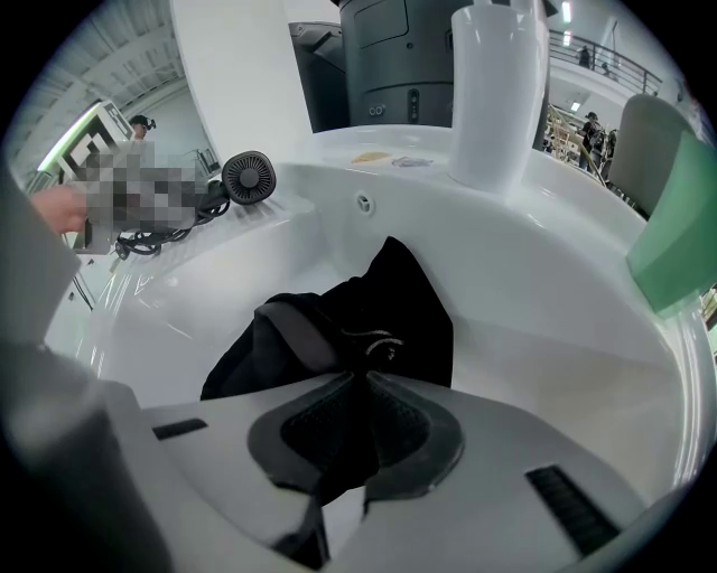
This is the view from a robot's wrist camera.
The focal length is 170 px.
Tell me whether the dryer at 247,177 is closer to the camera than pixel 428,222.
No.
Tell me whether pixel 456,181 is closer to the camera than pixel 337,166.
Yes.
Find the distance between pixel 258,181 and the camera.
Approx. 7.1 in.
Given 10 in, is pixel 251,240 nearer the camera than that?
Yes.
